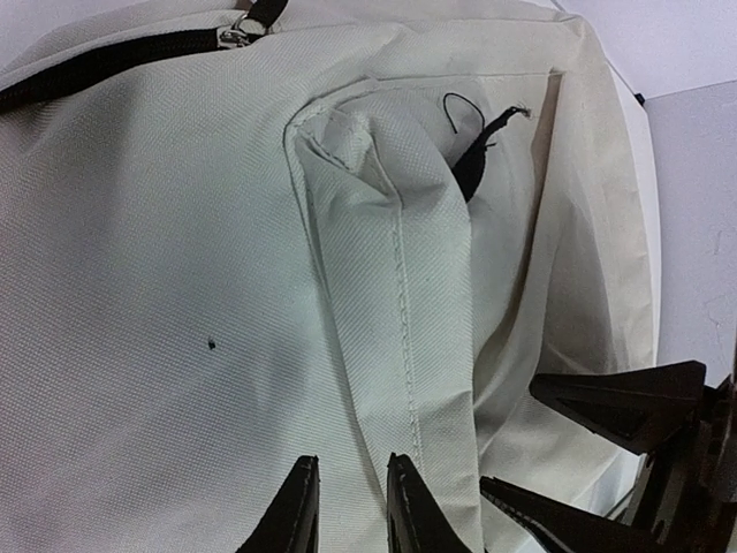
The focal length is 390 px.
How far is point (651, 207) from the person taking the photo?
52.8 centimetres

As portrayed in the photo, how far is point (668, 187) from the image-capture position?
560 mm

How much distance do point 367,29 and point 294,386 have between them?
0.426 ft

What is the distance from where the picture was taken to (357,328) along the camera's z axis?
12.2 cm

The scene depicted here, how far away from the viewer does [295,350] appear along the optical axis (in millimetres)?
124

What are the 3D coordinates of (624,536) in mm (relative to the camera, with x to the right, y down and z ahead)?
(88, 88, 88)

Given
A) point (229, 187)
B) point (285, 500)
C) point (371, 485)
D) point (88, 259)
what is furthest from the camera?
point (371, 485)

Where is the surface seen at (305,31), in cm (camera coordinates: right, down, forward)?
(-1.8, -8.2, 11.8)

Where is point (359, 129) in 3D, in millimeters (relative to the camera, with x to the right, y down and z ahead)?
(0, -43, 116)

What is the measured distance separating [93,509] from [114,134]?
0.360 feet

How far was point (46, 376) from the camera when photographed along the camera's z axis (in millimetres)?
82

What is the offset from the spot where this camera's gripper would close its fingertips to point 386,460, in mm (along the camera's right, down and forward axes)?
(10, 18, 38)

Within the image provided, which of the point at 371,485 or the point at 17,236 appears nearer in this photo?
the point at 17,236

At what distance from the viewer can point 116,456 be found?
9.0 centimetres

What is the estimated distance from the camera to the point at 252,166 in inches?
4.49

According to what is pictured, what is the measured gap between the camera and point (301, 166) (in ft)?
0.397

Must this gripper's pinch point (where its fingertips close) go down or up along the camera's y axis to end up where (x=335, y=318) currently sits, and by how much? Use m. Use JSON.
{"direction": "up", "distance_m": 0.036}

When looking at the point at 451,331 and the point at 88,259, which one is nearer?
the point at 88,259

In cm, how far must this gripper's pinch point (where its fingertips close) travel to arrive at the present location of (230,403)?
4.5

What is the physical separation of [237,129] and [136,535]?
0.130 meters

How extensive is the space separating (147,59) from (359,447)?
152mm

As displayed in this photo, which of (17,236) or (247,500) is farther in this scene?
(247,500)

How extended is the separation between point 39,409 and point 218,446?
0.184 feet

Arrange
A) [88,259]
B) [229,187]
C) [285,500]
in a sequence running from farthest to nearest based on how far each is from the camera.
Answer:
1. [229,187]
2. [88,259]
3. [285,500]

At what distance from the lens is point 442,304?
118 millimetres

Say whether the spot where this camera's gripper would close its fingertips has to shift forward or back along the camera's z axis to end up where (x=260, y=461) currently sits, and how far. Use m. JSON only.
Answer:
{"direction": "forward", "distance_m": 0.022}

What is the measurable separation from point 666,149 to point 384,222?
76.6 centimetres
